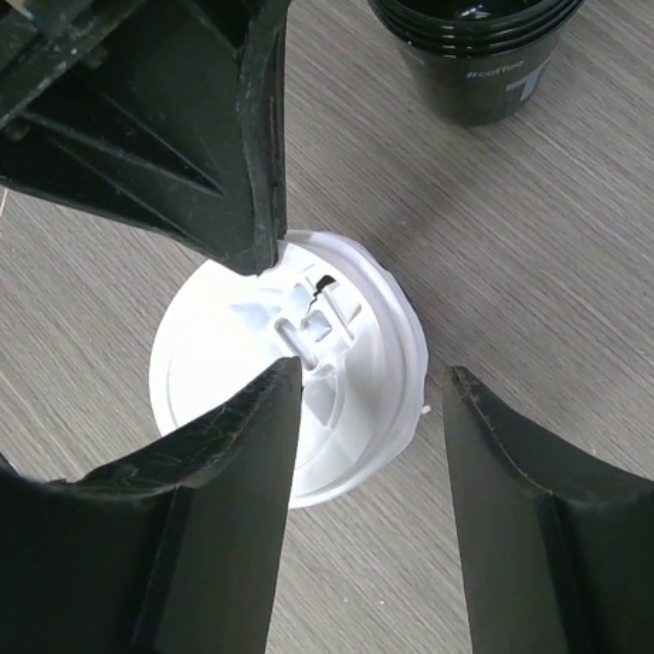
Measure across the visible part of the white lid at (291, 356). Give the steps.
Physical span ≈ 8.4 cm
Edge pixels: (178, 292), (414, 426)
Span in the image = √((414 - 178)² + (426 - 292)²) = 271 px
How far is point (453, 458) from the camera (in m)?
0.129
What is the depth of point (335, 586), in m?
0.275
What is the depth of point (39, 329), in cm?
31.8
